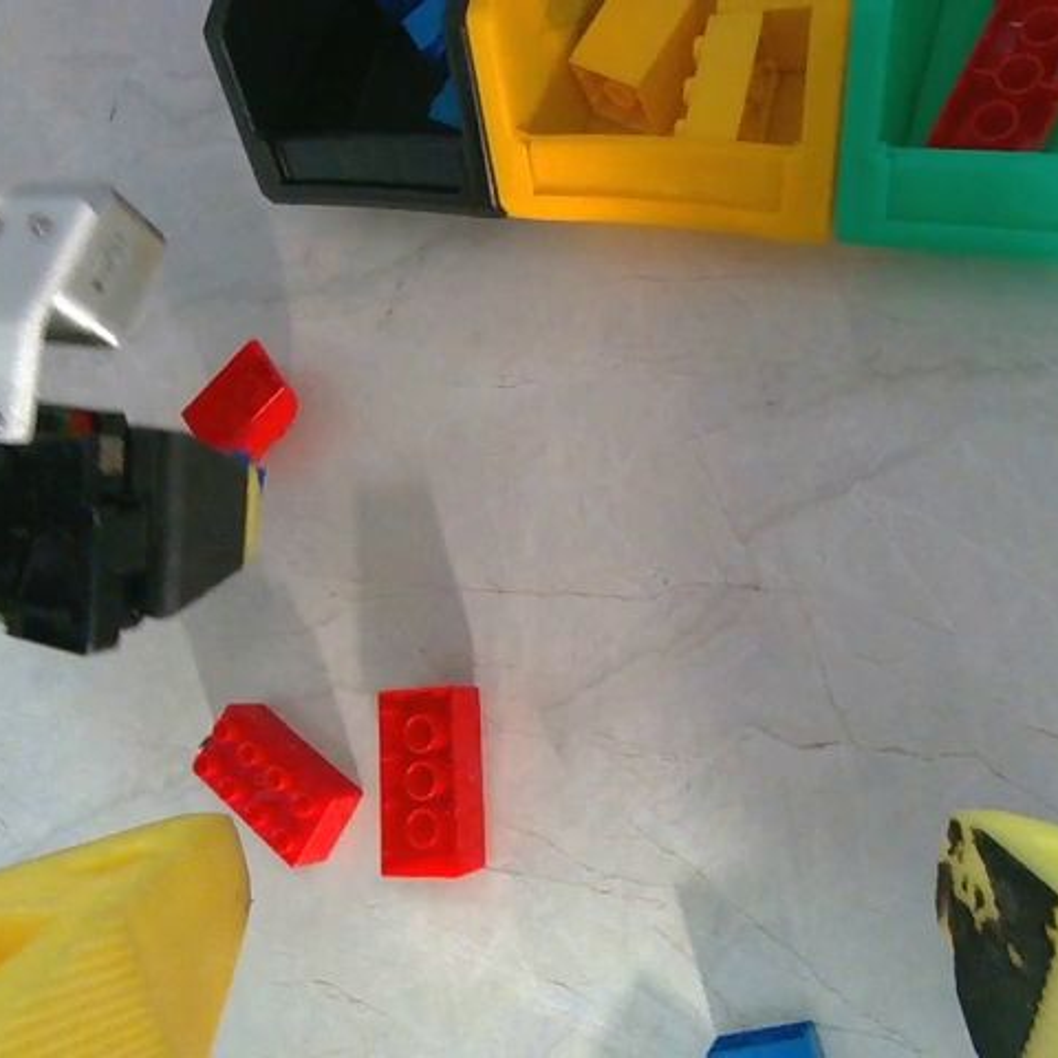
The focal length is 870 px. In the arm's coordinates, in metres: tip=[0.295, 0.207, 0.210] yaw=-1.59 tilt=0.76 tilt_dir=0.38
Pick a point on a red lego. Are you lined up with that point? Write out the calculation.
Red lego: pixel (265, 772)
Going straight down, the gripper lands at: (808, 776)
Offset right in the picture ≈ -0.196 m
Offset up in the picture ≈ 0.000 m
Picture right, in the arm's axes = (cos(yaw), sin(yaw)) = (cos(-1.59), sin(-1.59)) = (-0.019, -1.000)
Picture up, in the arm's axes = (-sin(yaw), cos(yaw)) = (1.000, -0.019)
Move = offset right · picture right + offset up · picture up = -0.196 · (-0.019, -1.000) + 0.000 · (1.000, -0.019) = (0.004, 0.196) m
Target = tip + move = (0.295, 0.207) + (0.004, 0.196) = (0.299, 0.403) m
Distance to move = √(0.004² + 0.196²) = 0.196 m
Lined up (within 0.02 m)? 0.196 ≥ 0.02, so no
